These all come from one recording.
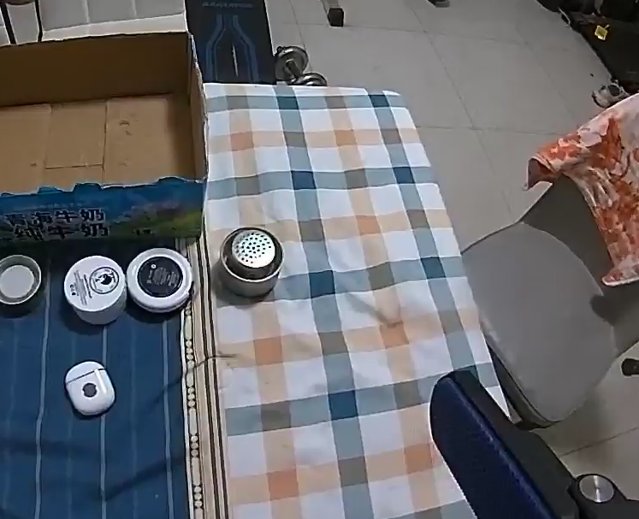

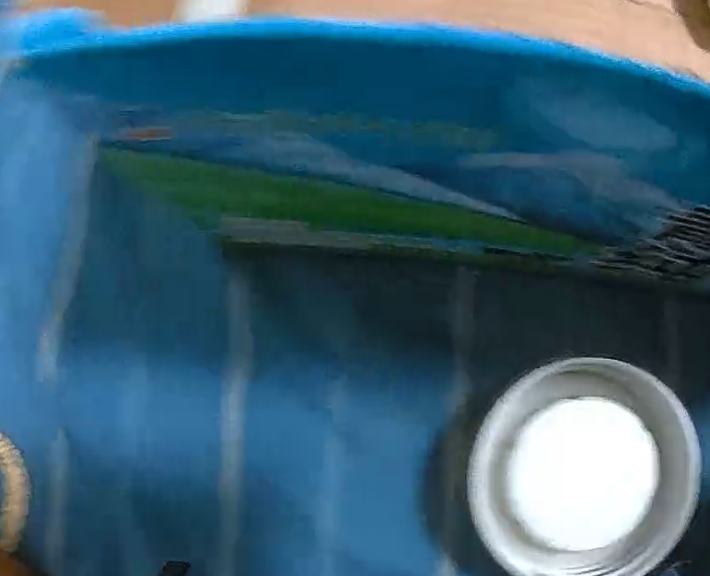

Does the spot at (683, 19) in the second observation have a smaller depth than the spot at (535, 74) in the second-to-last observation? yep
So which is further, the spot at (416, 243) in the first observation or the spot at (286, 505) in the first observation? the spot at (416, 243) in the first observation
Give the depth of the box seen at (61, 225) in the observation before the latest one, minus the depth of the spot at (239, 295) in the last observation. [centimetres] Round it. 36 centimetres
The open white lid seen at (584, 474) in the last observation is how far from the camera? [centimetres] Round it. 14 centimetres
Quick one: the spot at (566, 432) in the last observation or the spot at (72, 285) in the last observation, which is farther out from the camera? the spot at (72, 285) in the last observation
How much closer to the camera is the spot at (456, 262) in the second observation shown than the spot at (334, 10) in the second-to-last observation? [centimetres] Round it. 185 centimetres
